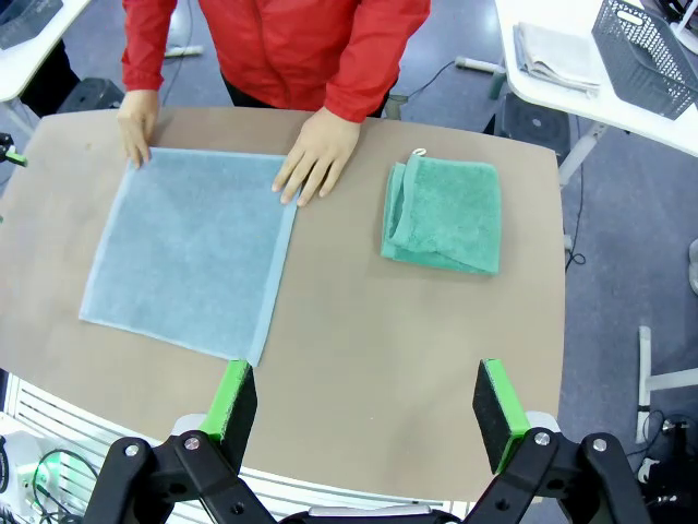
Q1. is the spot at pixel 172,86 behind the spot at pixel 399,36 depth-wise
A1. yes

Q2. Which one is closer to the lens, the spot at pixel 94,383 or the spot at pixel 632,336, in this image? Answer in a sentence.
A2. Comparing the spot at pixel 94,383 with the spot at pixel 632,336, the nearer to the camera is the spot at pixel 94,383.

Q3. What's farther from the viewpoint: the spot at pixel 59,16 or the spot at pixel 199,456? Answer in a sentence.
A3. In terms of distance to the camera, between the spot at pixel 59,16 and the spot at pixel 199,456 the larger belongs to the spot at pixel 59,16.

